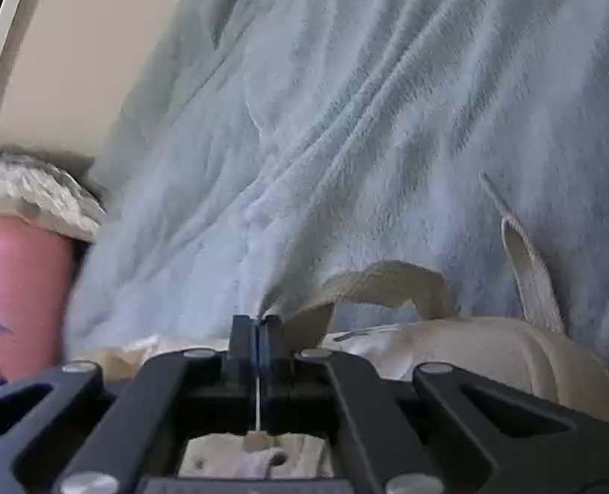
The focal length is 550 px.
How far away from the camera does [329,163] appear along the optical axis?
30.4 centimetres

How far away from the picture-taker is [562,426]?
7.2 centimetres

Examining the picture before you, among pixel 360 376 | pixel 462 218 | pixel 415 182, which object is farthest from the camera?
pixel 415 182

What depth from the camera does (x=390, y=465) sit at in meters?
0.063

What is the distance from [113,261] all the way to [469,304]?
0.579 m

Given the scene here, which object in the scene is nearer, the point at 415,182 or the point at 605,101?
the point at 605,101

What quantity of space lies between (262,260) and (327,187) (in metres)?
0.079

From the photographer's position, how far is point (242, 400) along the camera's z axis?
91 millimetres

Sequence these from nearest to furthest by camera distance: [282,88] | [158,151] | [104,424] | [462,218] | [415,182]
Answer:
[104,424], [462,218], [415,182], [282,88], [158,151]

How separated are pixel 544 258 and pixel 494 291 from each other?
0.025 metres

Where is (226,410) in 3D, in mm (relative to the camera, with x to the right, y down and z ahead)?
(-13, 28, 91)

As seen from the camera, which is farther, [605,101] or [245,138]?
[245,138]

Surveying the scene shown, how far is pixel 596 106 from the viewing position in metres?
0.160

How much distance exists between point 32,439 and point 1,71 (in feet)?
3.101

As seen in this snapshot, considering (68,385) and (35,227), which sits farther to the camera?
(35,227)

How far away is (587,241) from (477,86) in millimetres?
104

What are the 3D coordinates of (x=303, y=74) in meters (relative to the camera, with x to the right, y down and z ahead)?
(0.000, -0.128, 0.399)

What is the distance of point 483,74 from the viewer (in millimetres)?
227

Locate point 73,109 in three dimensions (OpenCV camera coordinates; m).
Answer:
(-0.398, -0.234, 0.876)

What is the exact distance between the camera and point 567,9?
19.1 centimetres

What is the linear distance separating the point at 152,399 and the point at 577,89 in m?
0.168

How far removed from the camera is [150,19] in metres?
0.734

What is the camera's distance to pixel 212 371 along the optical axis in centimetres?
9.6
